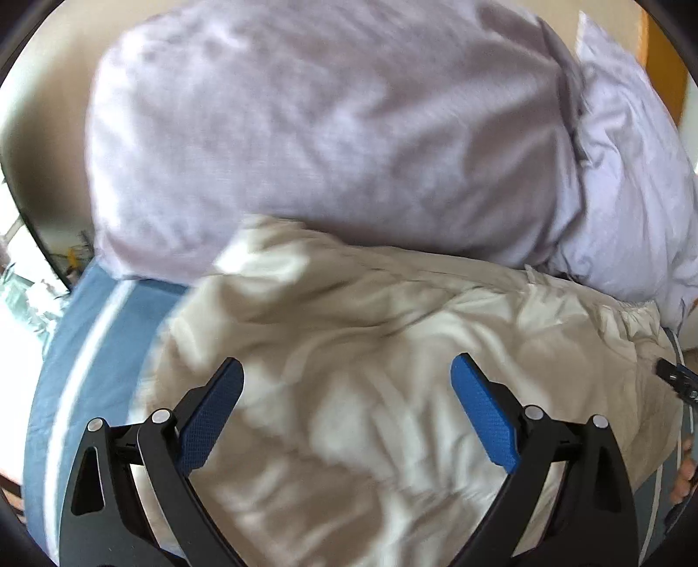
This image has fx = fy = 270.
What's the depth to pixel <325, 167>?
16.6 cm
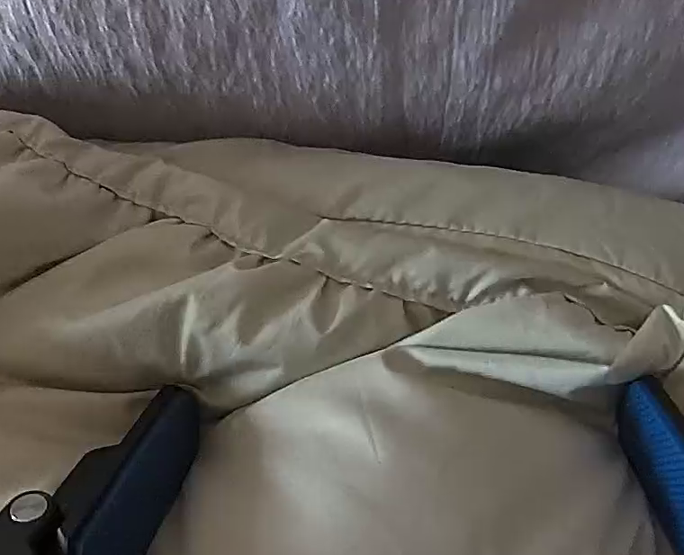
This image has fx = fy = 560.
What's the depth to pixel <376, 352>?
10.0 cm
